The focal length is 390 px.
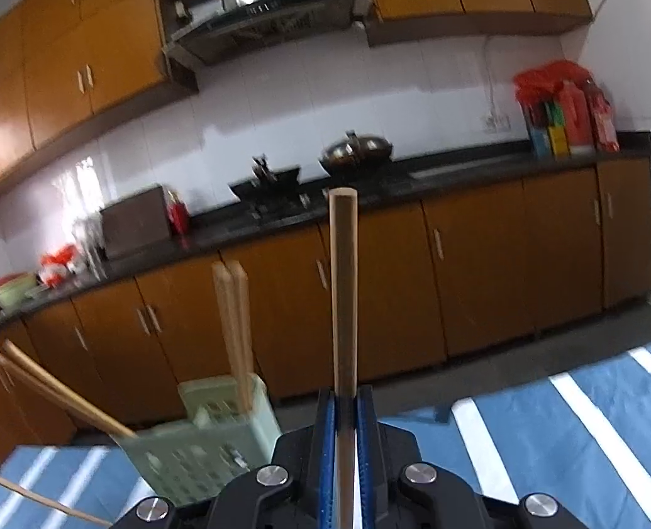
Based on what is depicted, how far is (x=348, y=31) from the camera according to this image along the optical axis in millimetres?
1704

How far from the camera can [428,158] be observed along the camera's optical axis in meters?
1.83

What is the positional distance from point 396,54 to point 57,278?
7.035 feet

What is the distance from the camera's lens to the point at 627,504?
200 mm

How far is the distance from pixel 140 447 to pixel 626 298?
1957mm

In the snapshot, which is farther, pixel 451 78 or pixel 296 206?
pixel 451 78

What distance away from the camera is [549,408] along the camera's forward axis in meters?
0.35

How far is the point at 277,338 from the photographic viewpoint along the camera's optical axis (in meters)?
1.48

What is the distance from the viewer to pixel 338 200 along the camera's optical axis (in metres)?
0.10

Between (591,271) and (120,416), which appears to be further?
(120,416)

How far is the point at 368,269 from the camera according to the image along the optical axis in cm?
140.8

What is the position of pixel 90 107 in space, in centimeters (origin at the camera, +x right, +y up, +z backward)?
(-106.9, 73.8, -143.3)

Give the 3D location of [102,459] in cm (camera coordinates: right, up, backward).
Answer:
(-33.2, -27.3, -44.7)

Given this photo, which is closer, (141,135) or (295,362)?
(295,362)

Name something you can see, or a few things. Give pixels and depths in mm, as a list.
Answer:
- holder [201, 447]: 260 mm

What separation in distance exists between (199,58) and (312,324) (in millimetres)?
1332

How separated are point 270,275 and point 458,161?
1111mm

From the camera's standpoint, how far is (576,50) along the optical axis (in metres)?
1.55
